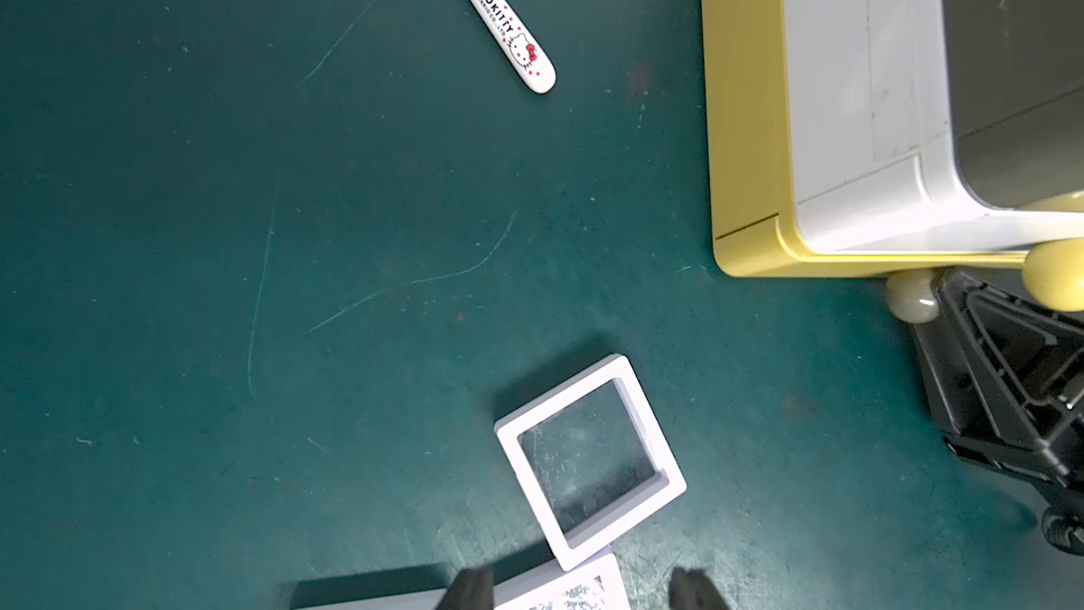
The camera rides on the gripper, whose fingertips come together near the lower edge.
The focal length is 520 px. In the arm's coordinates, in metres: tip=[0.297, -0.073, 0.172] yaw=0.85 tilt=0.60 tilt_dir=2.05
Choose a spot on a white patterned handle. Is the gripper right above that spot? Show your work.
White patterned handle: at (522, 50)
Where the gripper would land: (508, 460)
Offset right in the image ≈ 0.005 m
Offset up in the image ≈ 0.180 m
Image right, in the arm's axes = (cos(yaw), sin(yaw)) = (cos(0.85), sin(0.85)) = (0.660, 0.751)
Image up, in the arm's axes = (-sin(yaw), cos(yaw)) = (-0.751, 0.660)
Move = offset right * image right + offset up * image up = 0.005 * (0.660, 0.751) + 0.180 * (-0.751, 0.660) = (-0.132, 0.123) m
Target = tip + move = (0.297, -0.073) + (-0.132, 0.123) = (0.165, 0.050) m
Distance to move = sqrt((-0.132)^2 + 0.123^2) = 0.180 m
Lined up (within 0.02 m)? 0.180 >= 0.02, so no
